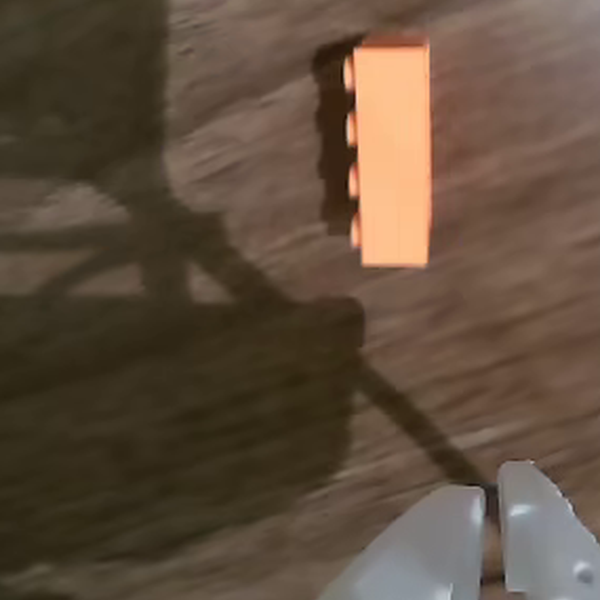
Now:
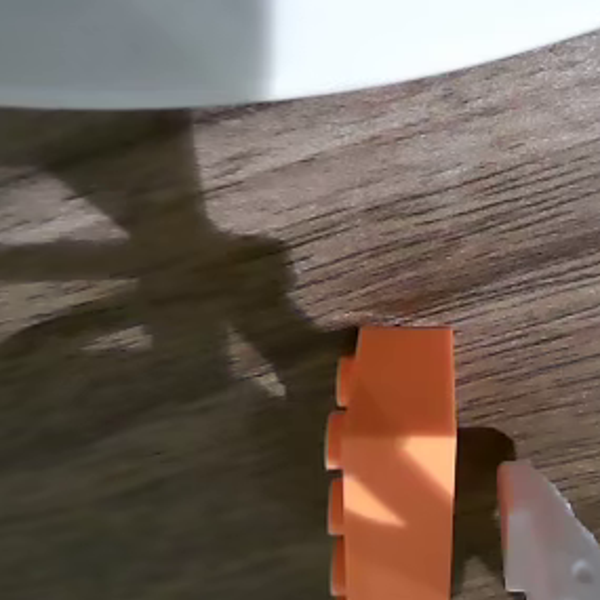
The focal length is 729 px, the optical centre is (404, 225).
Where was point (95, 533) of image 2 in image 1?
[158, 256]
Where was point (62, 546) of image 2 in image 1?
[133, 268]
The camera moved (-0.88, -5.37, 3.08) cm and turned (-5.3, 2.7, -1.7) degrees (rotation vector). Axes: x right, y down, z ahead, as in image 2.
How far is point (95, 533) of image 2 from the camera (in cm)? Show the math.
In image 1: (158, 256)
Lens distortion: small
With the camera's turn undone = (158, 256) rotated by (5.3, -2.7, 1.7) degrees = (119, 180)
Parallax in y = 180 - 533 = -353 px
Pixels from centre = 180 - 225 = -45 px
Depth = (focal length · move down - pixels from centre · move ahead) / parallax = (729 · (-5.37) - (-45) · 3.08) / (-353) = (-3914.73 - (-138.6)) / (-353) = -3776.13 / (-353) = 10.7 cm
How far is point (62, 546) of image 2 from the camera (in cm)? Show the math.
In image 1: (133, 268)
Lens distortion: small
With the camera's turn undone = (133, 268) rotated by (5.3, -2.7, 1.7) degrees = (93, 192)
Parallax in y = 192 - 546 = -354 px
Pixels from centre = 192 - 225 = -33 px
Depth = (focal length · move down - pixels from centre · move ahead) / parallax = (729 · (-5.37) - (-33) · 3.08) / (-354) = (-3914.73 - (-101.64)) / (-354) = -3813.09 / (-354) = 10.8 cm
